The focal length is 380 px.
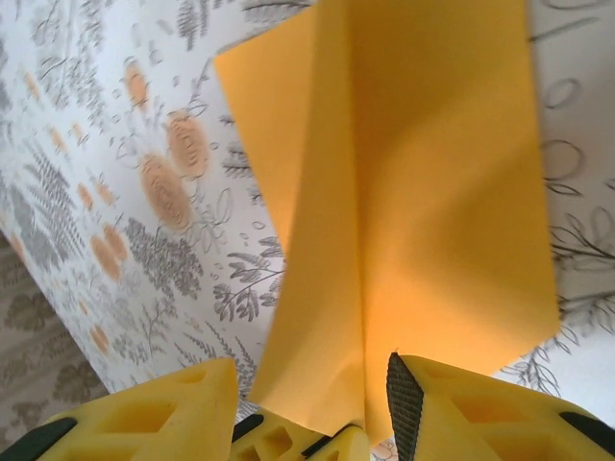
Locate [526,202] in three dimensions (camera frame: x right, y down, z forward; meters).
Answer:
(0.050, -0.007, 0.087)

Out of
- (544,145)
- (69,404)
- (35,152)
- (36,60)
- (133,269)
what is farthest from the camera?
(69,404)

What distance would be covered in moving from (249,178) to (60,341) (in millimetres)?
664

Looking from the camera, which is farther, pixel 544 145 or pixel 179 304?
pixel 179 304

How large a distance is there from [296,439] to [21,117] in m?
0.310

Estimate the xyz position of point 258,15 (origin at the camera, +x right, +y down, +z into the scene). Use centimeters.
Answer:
(-1.6, -6.5, 11.2)

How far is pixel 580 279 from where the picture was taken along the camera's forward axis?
0.286 ft

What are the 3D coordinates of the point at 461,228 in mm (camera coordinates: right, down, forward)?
(40, -1, 98)

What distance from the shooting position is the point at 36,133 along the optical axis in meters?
0.280

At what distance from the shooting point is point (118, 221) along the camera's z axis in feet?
0.828

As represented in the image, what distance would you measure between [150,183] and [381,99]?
0.482 ft

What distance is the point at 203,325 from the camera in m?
0.235

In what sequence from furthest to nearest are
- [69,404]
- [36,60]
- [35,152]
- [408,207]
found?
[69,404] > [35,152] > [36,60] > [408,207]

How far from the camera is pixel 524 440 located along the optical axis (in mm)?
57

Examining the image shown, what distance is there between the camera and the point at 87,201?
0.895 ft

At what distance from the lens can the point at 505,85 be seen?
0.080m

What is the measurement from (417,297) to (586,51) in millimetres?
73

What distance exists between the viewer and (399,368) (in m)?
0.084

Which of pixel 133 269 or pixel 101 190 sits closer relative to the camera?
pixel 101 190

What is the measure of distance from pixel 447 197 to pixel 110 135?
0.189m

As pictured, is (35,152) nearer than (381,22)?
No

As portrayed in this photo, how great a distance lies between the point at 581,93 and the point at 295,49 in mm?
73

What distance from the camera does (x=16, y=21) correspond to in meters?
0.219
